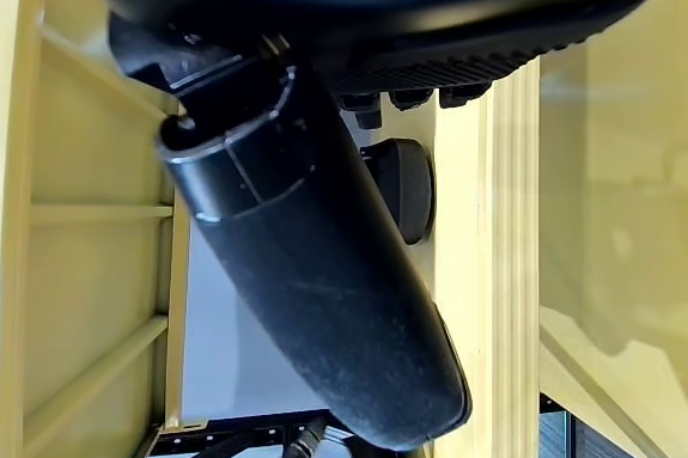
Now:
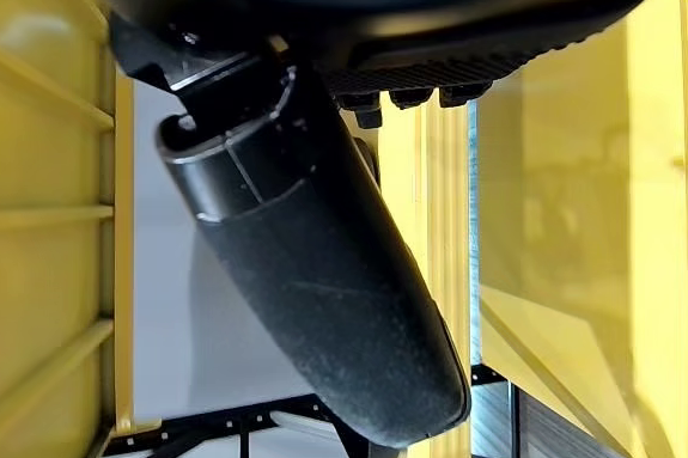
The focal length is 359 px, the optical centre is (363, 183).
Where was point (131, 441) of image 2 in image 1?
[178, 440]
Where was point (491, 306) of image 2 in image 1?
[547, 328]
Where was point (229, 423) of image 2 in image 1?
[272, 431]
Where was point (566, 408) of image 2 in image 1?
[634, 445]
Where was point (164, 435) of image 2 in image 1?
[209, 437]
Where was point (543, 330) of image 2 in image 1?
[609, 357]
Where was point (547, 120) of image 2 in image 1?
[615, 126]
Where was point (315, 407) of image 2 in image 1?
hidden
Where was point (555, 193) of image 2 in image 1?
[625, 206]
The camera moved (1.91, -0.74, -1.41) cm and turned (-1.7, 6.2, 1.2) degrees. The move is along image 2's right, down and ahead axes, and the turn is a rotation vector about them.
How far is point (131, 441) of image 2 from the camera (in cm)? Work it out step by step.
Match in image 1: (178, 440)
Lens distortion: small
With the camera's turn undone = (178, 440) rotated by (1.7, -6.2, -1.2) degrees = (136, 444)
Parallax in x = 136 - 131 = 5 px, too small to triangulate
Estimated depth: about 61.3 cm
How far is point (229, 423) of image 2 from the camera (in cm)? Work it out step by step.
Match in image 1: (272, 431)
Lens distortion: small
With the camera's turn undone = (272, 431) rotated by (1.7, -6.2, -1.2) degrees = (237, 426)
Parallax in x = 237 - 229 = 8 px, too small to triangulate
Estimated depth: about 68.3 cm
